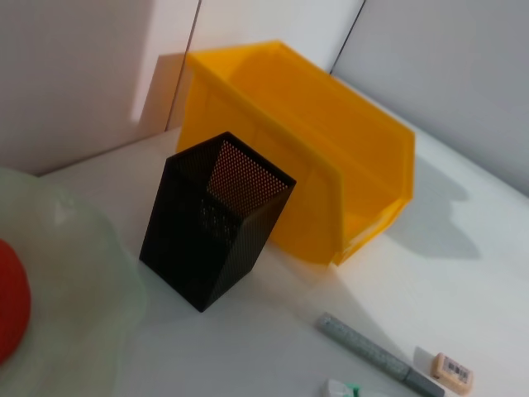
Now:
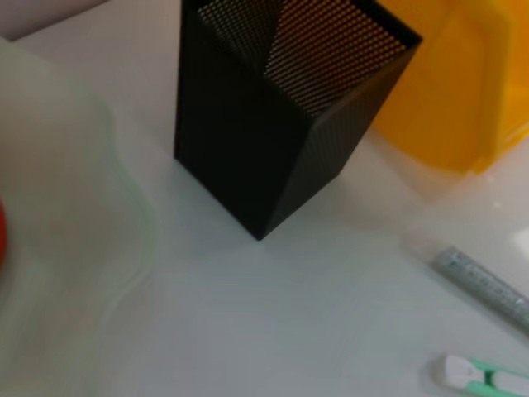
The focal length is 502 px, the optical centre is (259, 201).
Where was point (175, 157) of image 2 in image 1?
[140, 259]
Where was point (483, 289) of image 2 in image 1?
[348, 338]
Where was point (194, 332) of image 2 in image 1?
[162, 372]
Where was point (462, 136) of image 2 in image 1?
[324, 240]
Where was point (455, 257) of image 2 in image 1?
[329, 319]
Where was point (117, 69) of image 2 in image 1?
[95, 202]
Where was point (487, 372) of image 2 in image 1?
[354, 390]
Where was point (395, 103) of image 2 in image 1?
[283, 223]
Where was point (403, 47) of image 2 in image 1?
[286, 186]
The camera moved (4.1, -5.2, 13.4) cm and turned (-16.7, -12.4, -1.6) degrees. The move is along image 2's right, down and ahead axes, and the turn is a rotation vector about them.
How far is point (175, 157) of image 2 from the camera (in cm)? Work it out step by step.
Match in image 1: (140, 259)
Lens distortion: small
Without the rotation = (140, 259) rotated by (16.7, 12.4, 1.6) degrees = (251, 110)
Disparity in x = 251 - 175 = 76 px
Pixels from centre = 251 - 259 = -8 px
Depth = (focal length · move right - pixels from centre · move ahead) / disparity = (502 · 4.1 - (-8) · 13.4) / 76 = (2058.2 - (-107.2)) / 76 = 2165.4 / 76 = 28.5 cm
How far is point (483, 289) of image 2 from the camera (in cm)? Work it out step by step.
Match in image 1: (348, 338)
Lens distortion: small
Without the rotation = (348, 338) rotated by (16.7, 12.4, 1.6) degrees = (459, 196)
Disparity in y = 196 - 289 = -93 px
Pixels from centre = 196 - 201 = -5 px
Depth = (focal length · move down - pixels from centre · move ahead) / disparity = (502 · (-5.2) - (-5) · 13.4) / (-93) = (-2610.4 - (-67)) / (-93) = -2543.4 / (-93) = 27.3 cm
